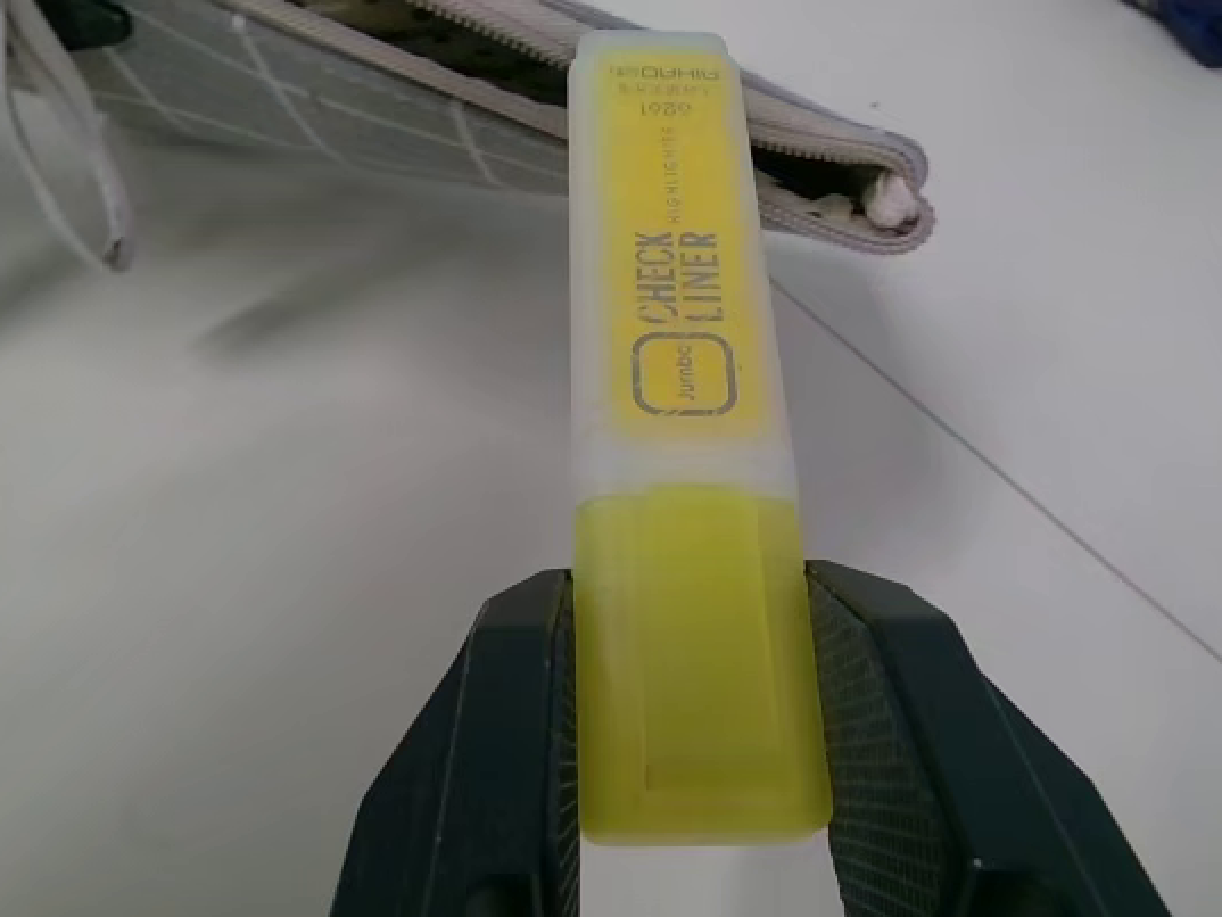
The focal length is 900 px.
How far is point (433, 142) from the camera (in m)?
0.178
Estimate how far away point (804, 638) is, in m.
0.091
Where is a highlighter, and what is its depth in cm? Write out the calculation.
Pixel: (686, 431)
Edge pixels: (574, 442), (788, 433)
Size in the image = √((788 - 574)² + (442 - 433)²) = 214 px
Real size ≈ 2.5 cm
Depth = focal length · real size / size in the image = 900 · 2.5 / 214 = 10.5 cm
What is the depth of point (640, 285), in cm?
11.2
